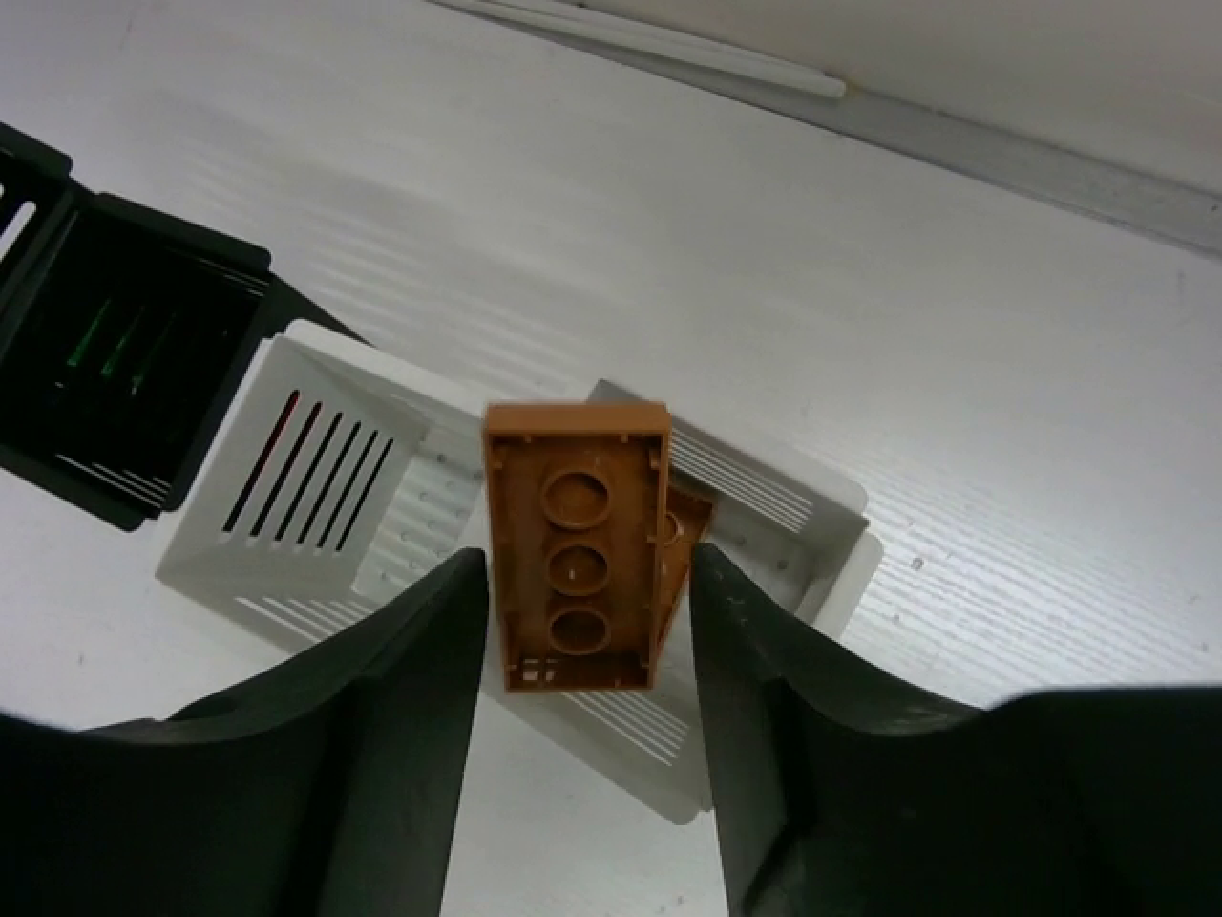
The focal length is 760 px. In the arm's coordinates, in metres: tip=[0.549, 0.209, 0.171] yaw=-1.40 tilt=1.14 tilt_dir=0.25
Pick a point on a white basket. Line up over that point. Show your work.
White basket: pixel (384, 507)
Going straight down, the gripper lands at: (588, 561)
Gap right in the picture ≈ -0.111 m
Gap up in the picture ≈ 0.041 m
Picture right, in the arm's axes = (cos(yaw), sin(yaw)) = (cos(-1.40), sin(-1.40)) = (0.170, -0.985)
Picture up, in the arm's axes = (-sin(yaw), cos(yaw)) = (0.985, 0.170)
Move = gap right · picture right + gap up · picture up = -0.111 · (0.170, -0.985) + 0.041 · (0.985, 0.170) = (0.022, 0.116) m
New position = tip + move = (0.549, 0.209) + (0.022, 0.116) = (0.571, 0.325) m
Distance to move = √(0.022² + 0.116²) = 0.118 m
Already lined up (within 0.02 m)? 0.118 ≥ 0.02, so no
